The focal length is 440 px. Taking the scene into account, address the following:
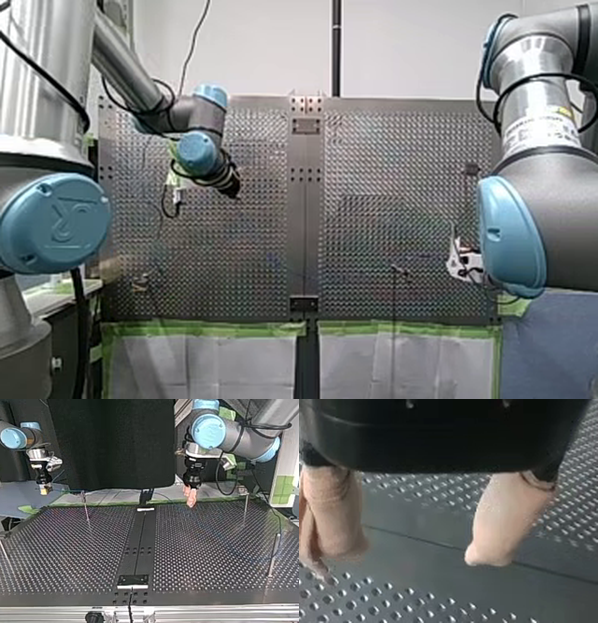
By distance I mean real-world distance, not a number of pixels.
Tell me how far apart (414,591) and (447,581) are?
0.04m

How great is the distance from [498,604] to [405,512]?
0.14 metres

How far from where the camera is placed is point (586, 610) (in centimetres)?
46.7

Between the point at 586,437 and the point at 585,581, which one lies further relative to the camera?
the point at 586,437

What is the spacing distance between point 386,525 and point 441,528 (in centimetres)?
6.3

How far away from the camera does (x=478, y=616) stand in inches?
16.28

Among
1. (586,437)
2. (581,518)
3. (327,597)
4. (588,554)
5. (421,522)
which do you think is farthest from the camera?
(586,437)

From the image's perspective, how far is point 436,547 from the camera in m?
0.46

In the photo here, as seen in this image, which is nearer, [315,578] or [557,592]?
[315,578]

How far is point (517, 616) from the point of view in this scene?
43.0cm

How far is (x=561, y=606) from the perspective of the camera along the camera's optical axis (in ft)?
1.50

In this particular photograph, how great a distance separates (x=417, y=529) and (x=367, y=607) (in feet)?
0.38

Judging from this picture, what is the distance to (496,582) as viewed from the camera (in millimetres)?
452

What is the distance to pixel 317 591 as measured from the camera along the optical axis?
0.37 meters

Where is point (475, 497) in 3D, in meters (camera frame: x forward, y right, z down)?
(0.544, 0.032, -0.016)

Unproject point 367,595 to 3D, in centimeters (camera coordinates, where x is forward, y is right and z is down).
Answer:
(38.7, -7.2, 7.5)

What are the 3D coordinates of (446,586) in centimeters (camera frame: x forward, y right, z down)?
(42.6, -0.2, 7.3)

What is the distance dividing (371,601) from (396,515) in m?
0.12

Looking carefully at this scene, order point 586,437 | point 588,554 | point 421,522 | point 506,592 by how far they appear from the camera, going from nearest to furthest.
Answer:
1. point 506,592
2. point 421,522
3. point 588,554
4. point 586,437

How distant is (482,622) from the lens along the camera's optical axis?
16.16 inches

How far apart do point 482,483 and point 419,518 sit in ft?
0.40

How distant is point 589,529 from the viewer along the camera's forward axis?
56.9 centimetres
